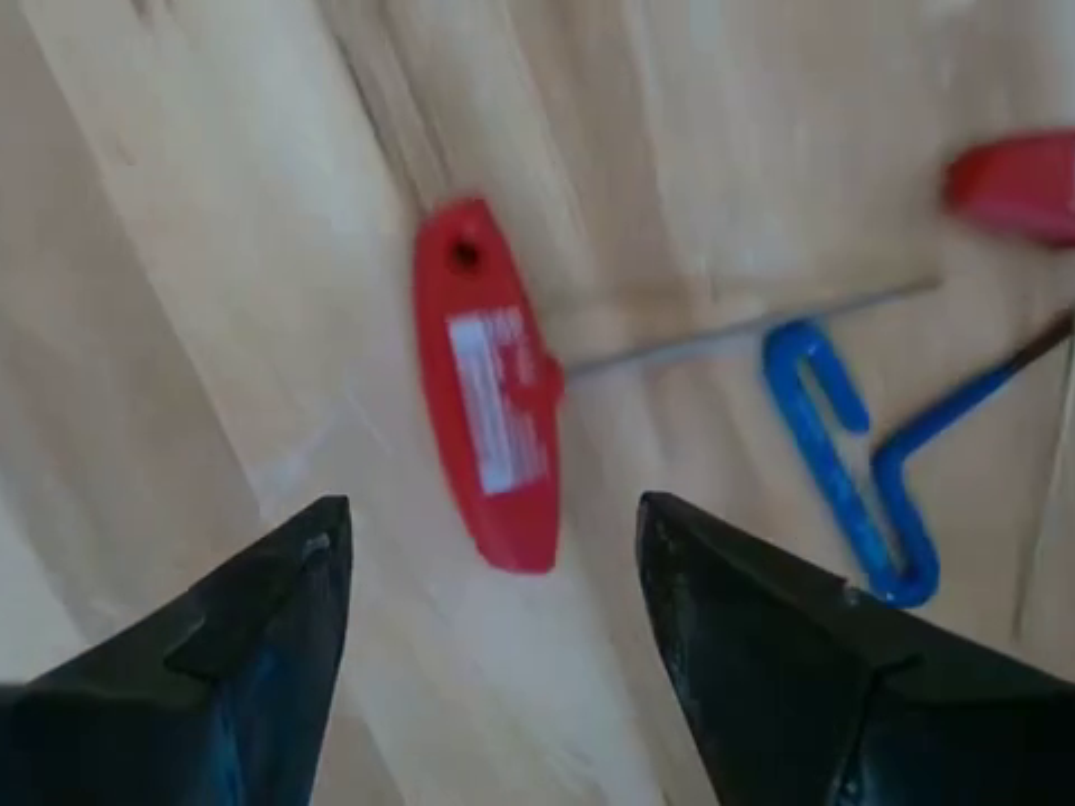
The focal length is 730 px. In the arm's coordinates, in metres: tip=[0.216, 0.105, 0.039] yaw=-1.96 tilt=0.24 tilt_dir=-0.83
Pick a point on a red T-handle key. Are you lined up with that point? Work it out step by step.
Red T-handle key: at (487, 426)
Spot straight below the gripper: (469, 466)
Error right in the picture ≈ 0.003 m
Error up in the picture ≈ 0.008 m
Picture right, in the arm's axes = (cos(yaw), sin(yaw)) = (cos(-1.96), sin(-1.96)) = (-0.379, -0.925)
Picture up, in the arm's axes = (-sin(yaw), cos(yaw)) = (0.925, -0.379)
Move = error right × picture right + error up × picture up = 0.003 × (-0.379, -0.925) + 0.008 × (0.925, -0.379) = (0.006, -0.006) m
Goal = tip + move = (0.216, 0.105) + (0.006, -0.006) = (0.222, 0.099) m
Length of the move = √(0.006² + (-0.006)²) = 0.008 m
Lined up (within 0.02 m)? 0.008 < 0.02, so yes
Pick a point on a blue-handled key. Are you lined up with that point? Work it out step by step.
Blue-handled key: at (854, 448)
Spot straight below the gripper: (469, 466)
Error right in the picture ≈ 0.097 m
Error up in the picture ≈ -0.002 m
Picture right, in the arm's axes = (cos(yaw), sin(yaw)) = (cos(-1.96), sin(-1.96)) = (-0.379, -0.925)
Picture up, in the arm's axes = (-sin(yaw), cos(yaw)) = (0.925, -0.379)
Move = error right × picture right + error up × picture up = 0.097 × (-0.379, -0.925) + (-0.002) × (0.925, -0.379) = (-0.039, -0.089) m
Goal = tip + move = (0.216, 0.105) + (-0.039, -0.089) = (0.177, 0.016) m
Length of the move = √((-0.039)² + (-0.089)²) = 0.097 m
Lined up (within 0.02 m)? 0.097 ≥ 0.02, so no
